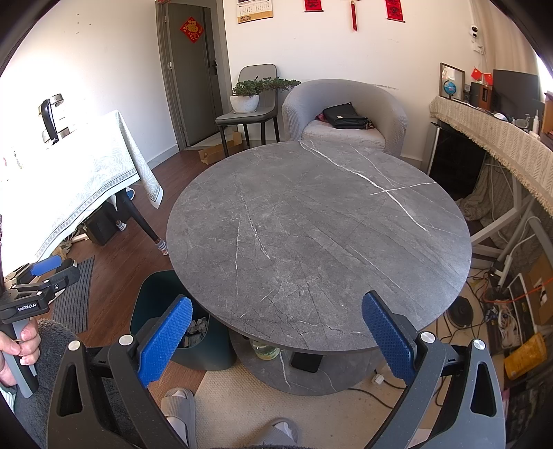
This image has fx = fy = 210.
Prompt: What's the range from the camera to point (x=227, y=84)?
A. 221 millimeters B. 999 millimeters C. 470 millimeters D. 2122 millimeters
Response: D

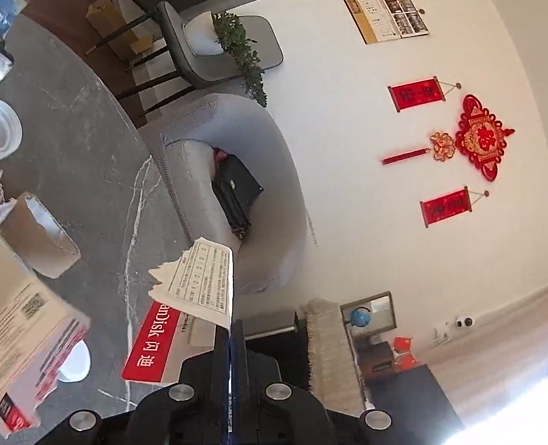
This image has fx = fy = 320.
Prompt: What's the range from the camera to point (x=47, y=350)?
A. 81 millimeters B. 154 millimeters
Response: A

